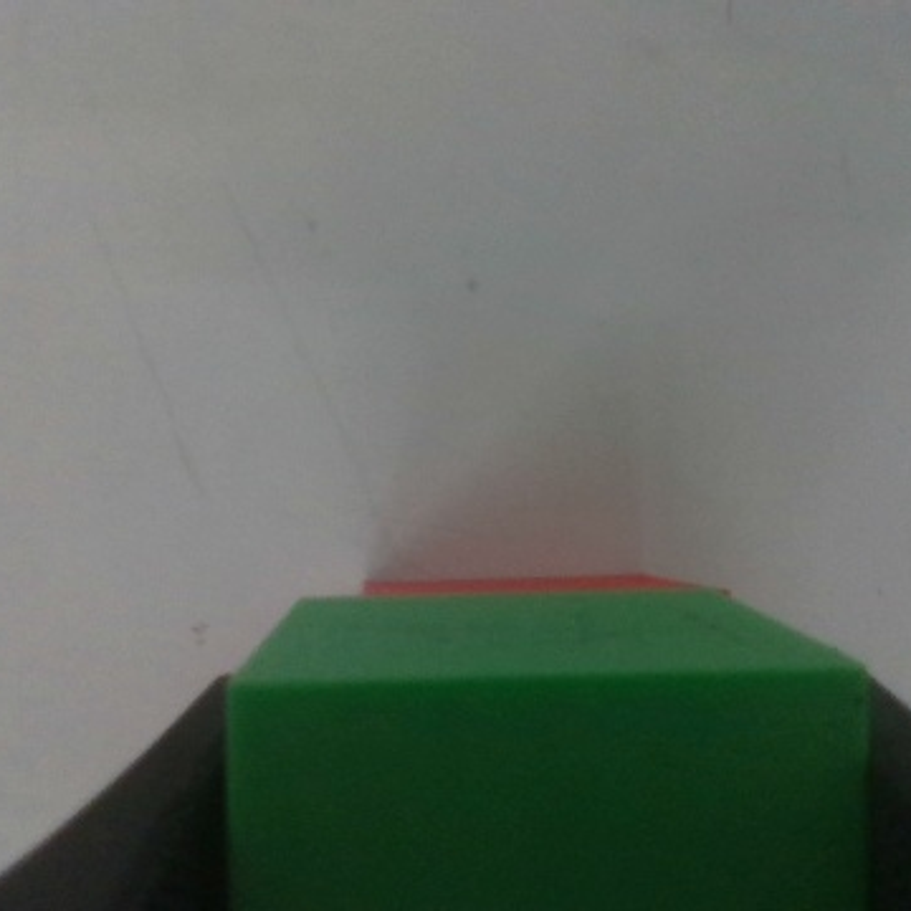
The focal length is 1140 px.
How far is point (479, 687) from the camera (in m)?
0.10
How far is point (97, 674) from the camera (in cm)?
18.8
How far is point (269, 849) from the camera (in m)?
0.09
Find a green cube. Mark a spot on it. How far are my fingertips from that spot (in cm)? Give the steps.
Where the fingertips would meet: pixel (542, 736), depth: about 11.9 cm
Green cube: pixel (570, 750), depth: about 9.7 cm
Ahead = object depth - fingertip depth = 9.7 - 11.9 = -2.2 cm
Right of the fingertips: about 0.2 cm
Down from the fingertips: about -0.4 cm
Distance = sqrt(ahead^2 + right^2 + down^2) = sqrt((-2.2)^2 + 0.2^2 + (-0.4)^2) = 2.2 cm
